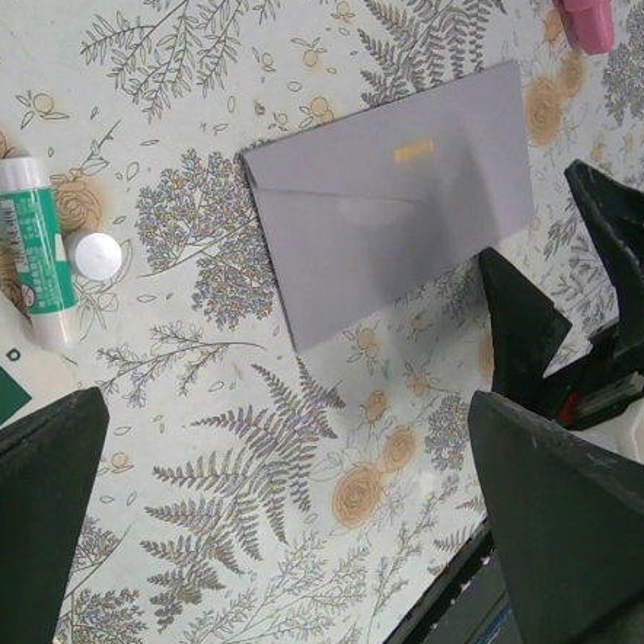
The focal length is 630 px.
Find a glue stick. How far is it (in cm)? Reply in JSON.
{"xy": [19, 174], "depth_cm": 23.2}
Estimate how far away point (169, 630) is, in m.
0.325
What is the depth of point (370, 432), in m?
0.386
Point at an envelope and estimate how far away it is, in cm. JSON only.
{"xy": [394, 190], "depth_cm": 36.5}
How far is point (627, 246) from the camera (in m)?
0.305
